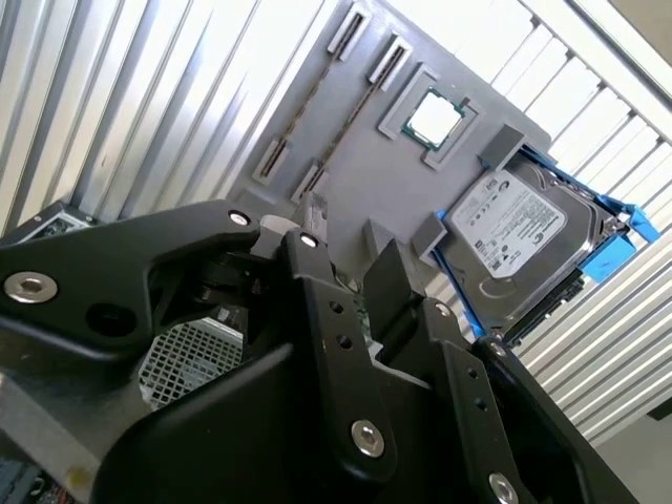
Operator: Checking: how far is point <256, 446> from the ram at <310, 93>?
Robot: 11.8 in
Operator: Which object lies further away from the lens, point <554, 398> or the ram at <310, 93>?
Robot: Point <554, 398>
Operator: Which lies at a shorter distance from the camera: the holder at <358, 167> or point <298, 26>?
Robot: Point <298, 26>
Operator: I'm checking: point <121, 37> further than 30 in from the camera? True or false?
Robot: False
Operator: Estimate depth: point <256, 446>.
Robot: 2.4 in
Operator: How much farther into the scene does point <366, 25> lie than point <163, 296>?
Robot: 8.2 in
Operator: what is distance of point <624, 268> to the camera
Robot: 16.5 in
